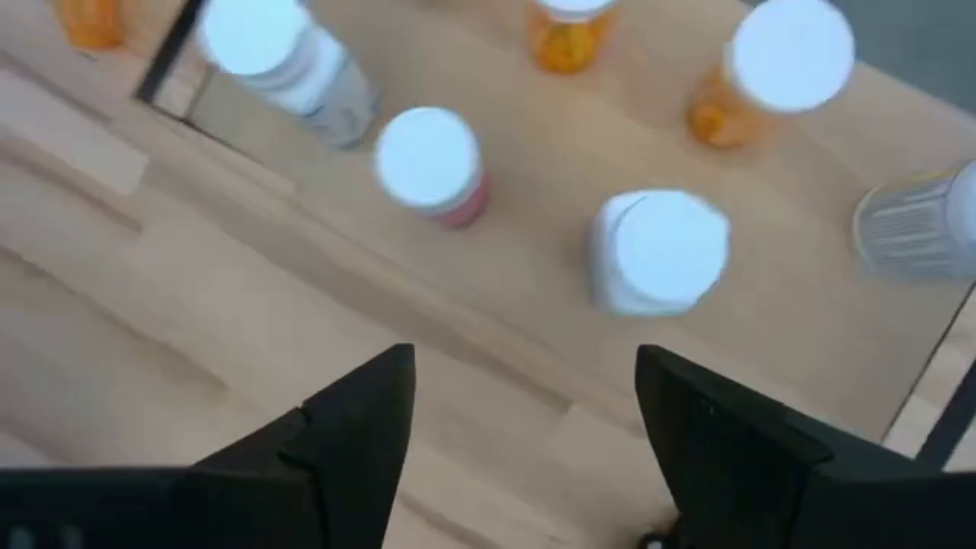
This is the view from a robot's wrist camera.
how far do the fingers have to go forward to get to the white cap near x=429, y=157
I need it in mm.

About 92 mm

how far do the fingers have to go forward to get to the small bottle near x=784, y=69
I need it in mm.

About 103 mm

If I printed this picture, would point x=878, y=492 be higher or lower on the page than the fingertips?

Lower

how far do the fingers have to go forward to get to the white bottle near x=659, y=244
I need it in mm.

About 72 mm

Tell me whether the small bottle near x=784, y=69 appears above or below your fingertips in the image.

Above

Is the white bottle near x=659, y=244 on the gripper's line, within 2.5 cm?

No

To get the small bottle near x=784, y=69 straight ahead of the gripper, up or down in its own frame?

Up

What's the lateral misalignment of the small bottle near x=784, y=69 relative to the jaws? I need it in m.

Right: 0.101 m

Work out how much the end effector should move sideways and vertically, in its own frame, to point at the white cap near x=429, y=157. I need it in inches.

Left: 1.2 in / up: 1.3 in

